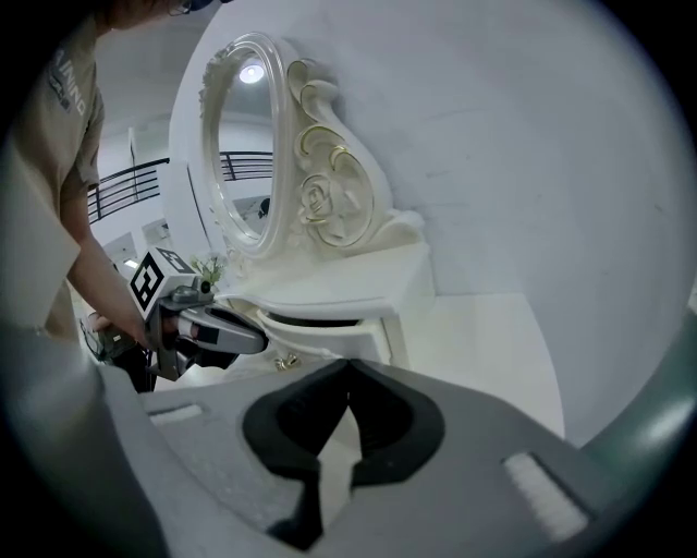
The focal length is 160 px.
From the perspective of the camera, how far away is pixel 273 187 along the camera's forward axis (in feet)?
0.862

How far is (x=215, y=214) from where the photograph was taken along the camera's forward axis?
49.9cm

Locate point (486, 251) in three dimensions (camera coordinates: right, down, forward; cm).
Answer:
(16.8, -3.2, 16.9)

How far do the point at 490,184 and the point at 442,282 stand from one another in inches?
5.56

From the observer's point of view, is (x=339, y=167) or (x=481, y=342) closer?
(x=481, y=342)

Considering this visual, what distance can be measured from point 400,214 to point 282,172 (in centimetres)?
20.5

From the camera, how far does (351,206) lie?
21.3 cm

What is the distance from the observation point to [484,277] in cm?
18.1

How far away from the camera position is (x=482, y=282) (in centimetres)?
18.5

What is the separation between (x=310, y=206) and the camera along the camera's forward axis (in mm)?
224

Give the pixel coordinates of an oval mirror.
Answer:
[246,153]

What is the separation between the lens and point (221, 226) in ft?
1.654

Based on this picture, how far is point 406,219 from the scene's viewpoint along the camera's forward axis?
7.25 inches

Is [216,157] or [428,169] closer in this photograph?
[428,169]

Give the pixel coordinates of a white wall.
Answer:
(523,164)

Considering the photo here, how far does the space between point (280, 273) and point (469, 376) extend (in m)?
0.391

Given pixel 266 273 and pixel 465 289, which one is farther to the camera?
pixel 266 273

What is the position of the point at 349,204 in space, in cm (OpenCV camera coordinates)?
(-0.2, -9.9, 21.3)

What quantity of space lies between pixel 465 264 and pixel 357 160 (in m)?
0.189
